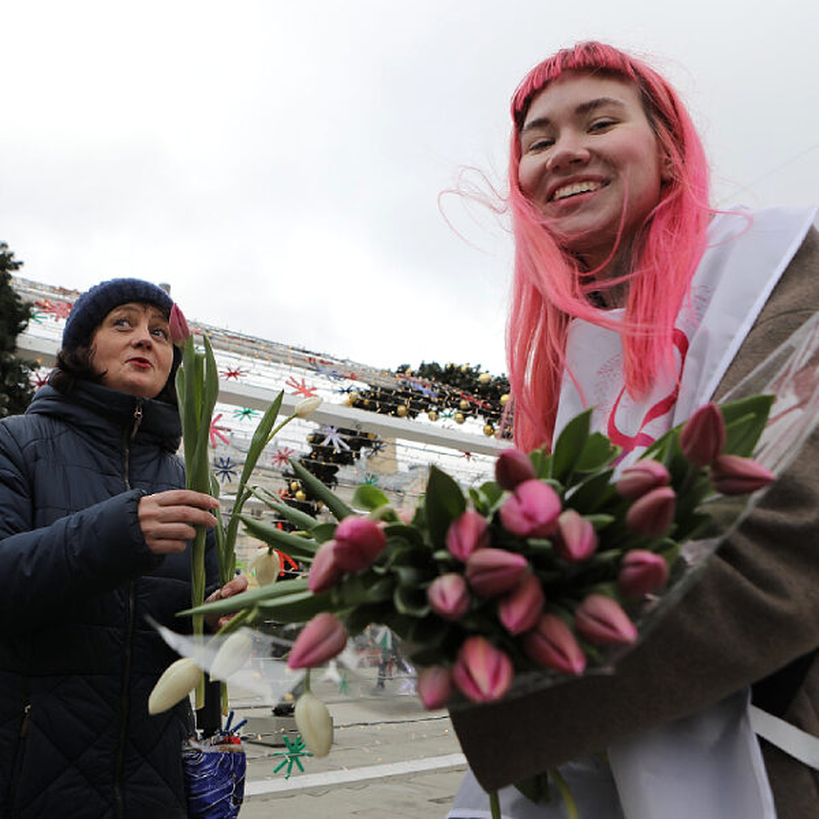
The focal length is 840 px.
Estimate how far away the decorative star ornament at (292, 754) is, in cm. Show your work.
Opposite edges: (299, 735), (286, 779)
Real span ≈ 14.5 cm
Span in the image = √((299 - 286)² + (779 - 735)²) = 46 px
Depth = focal length × real span / span in the image = 840 × 14.5 / 46 = 264.8 cm
